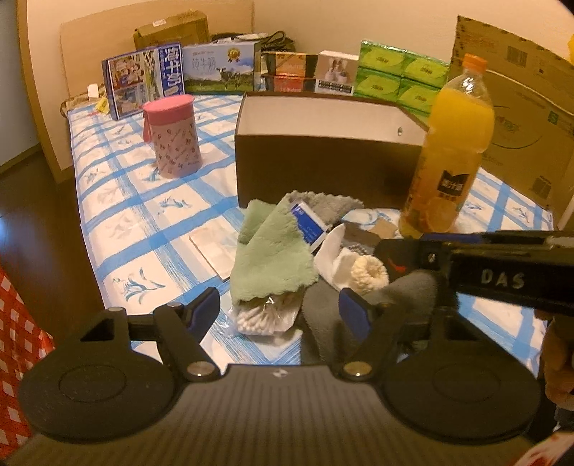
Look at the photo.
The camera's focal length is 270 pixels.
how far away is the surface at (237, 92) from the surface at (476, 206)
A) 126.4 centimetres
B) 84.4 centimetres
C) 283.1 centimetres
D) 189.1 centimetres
B
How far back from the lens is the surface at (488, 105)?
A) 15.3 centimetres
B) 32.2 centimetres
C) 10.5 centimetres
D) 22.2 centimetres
D
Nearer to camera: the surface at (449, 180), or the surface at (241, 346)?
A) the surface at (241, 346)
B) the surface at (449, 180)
A
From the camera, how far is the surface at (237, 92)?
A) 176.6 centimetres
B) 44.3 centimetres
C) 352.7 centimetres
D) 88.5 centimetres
D
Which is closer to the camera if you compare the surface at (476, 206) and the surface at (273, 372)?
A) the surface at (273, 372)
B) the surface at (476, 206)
A
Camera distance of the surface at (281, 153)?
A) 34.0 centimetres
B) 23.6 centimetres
A
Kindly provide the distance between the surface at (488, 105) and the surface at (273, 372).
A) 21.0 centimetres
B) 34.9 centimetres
B
